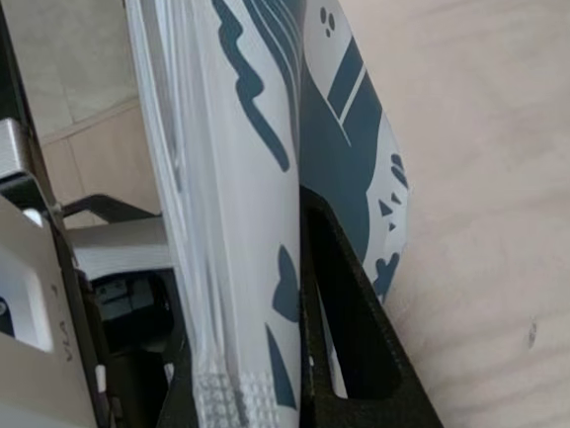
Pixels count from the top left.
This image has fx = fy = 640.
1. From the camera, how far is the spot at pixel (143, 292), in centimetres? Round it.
It's 88 centimetres away.
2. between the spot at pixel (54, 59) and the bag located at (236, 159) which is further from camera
The spot at pixel (54, 59).
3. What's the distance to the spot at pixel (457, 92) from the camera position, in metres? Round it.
It's roughly 0.31 metres from the lens.
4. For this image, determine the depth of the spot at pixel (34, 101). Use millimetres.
Estimated at 1305 millimetres.
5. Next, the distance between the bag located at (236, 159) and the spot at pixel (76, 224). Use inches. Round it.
Approximately 35 inches.
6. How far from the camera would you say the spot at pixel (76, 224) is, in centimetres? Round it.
Its depth is about 91 centimetres.
